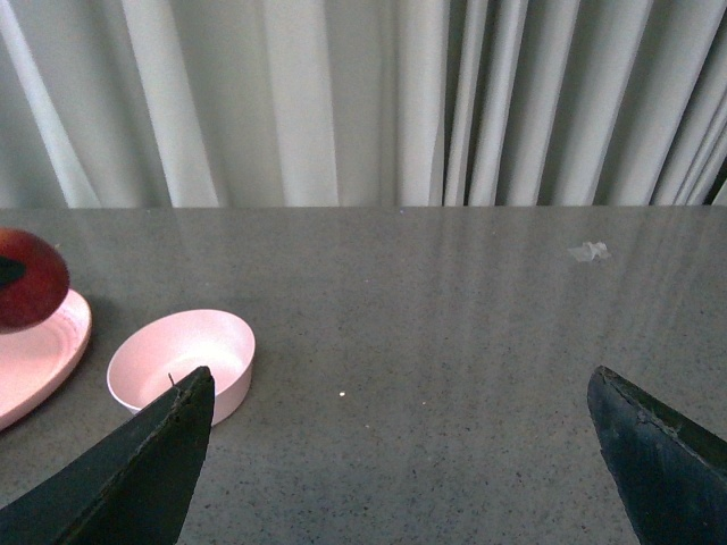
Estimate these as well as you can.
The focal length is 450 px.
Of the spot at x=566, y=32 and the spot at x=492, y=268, the spot at x=492, y=268 is lower.
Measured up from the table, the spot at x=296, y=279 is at 0.0cm.
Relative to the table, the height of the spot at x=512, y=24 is 26.2cm.
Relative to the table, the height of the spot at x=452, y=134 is 12.2cm.
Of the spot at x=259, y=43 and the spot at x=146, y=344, the spot at x=259, y=43 is higher.
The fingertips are 22.7cm off the table.
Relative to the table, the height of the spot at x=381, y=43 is 23.7cm.
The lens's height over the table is 30.1cm.
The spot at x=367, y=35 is 24.8cm above the table.
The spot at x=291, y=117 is 14.3cm above the table.
